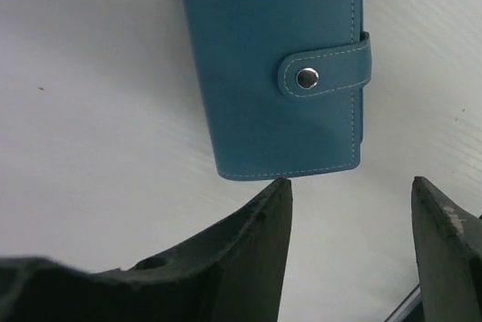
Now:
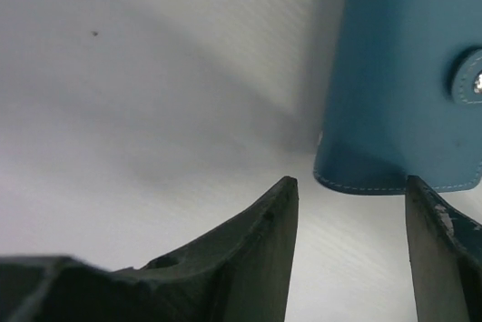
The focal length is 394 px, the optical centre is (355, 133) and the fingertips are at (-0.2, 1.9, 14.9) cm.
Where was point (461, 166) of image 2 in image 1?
[336, 149]
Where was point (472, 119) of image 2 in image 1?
[324, 109]
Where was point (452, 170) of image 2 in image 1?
[328, 151]
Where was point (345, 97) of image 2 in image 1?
[217, 106]
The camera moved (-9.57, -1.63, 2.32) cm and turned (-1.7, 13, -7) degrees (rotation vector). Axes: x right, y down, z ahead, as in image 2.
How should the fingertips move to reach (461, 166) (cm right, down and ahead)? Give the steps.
In image 1: (336, 149)
Lens distortion: small
Without the rotation = (336, 149) rotated by (1.7, -13, 7) degrees = (243, 130)
Shift in x = 243 - 461 = -218 px
Pixels from centre = 243 - 355 = -112 px
Depth = (focal length * move right - pixels from centre * move ahead) / shift = (394 * (-9.57) - (-112) * 2.32) / (-218) = (-3770.58 - (-259.84)) / (-218) = -3510.74 / (-218) = 16.1 cm
Right of the camera = (x - centre x) * depth / focal length = (461 - 355) * 16.1 / 394 = 4.3 cm
Down from the camera = (y - centre y) * depth / focal length = (166 - 133) * 16.1 / 394 = 1.3 cm
From the fingertips = (right, down, depth) - fingertips = (4.3, 1.3, 16.1) - (-0.2, 1.9, 14.9) = (4.5, -0.6, 1.2) cm
Is that point where the fingertips would close? maybe
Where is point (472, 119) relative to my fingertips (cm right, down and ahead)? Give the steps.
In image 1: (324, 109)
Lens distortion: small
Without the rotation = (324, 109) rotated by (1.7, -13, 7) degrees = (235, 86)
Shift in x = 235 - 472 = -237 px
Pixels from centre = 235 - 355 = -120 px
Depth = (focal length * move right - pixels from centre * move ahead) / shift = (394 * (-9.57) - (-120) * 2.32) / (-237) = (-3770.58 - (-278.4)) / (-237) = -3492.18 / (-237) = 14.7 cm
Right of the camera = (x - centre x) * depth / focal length = (472 - 355) * 14.7 / 394 = 4.4 cm
Down from the camera = (y - centre y) * depth / focal length = (119 - 133) * 14.7 / 394 = -0.5 cm
From the fingertips = (right, down, depth) - fingertips = (4.4, -0.5, 14.7) - (-0.2, 1.9, 14.9) = (4.6, -2.4, -0.2) cm
Is that point where the fingertips would close? no
